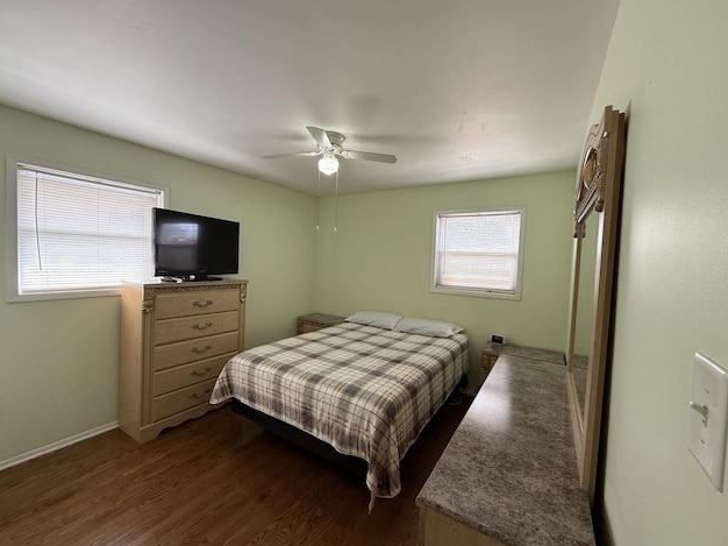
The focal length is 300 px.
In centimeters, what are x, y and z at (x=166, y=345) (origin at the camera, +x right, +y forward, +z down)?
(-168, 254, 61)

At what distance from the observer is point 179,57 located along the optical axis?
148cm

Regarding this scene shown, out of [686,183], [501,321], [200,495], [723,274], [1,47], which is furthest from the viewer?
[501,321]

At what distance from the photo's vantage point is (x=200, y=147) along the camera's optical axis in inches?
106

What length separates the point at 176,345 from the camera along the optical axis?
260cm

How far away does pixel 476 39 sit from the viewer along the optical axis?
4.20 ft

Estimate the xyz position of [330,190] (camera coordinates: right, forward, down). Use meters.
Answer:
(-0.47, 4.19, -1.17)

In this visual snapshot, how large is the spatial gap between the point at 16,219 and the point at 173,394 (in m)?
1.71

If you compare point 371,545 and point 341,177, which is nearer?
point 371,545

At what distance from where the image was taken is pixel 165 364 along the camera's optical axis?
254cm

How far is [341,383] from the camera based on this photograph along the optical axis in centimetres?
206

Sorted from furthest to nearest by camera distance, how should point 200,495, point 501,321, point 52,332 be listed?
point 501,321, point 52,332, point 200,495

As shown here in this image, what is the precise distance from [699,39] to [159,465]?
317 centimetres

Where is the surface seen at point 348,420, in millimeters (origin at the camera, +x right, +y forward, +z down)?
(-98, 1869, 931)

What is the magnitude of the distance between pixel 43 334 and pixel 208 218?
152 centimetres

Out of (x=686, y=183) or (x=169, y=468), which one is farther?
(x=169, y=468)

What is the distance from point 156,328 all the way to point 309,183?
7.74 feet

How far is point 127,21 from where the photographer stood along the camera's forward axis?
4.17ft

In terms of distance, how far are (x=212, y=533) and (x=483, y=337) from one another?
2902 mm

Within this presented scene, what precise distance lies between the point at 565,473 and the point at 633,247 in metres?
0.88

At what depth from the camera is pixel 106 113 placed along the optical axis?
209 cm

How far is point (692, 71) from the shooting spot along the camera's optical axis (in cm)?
47
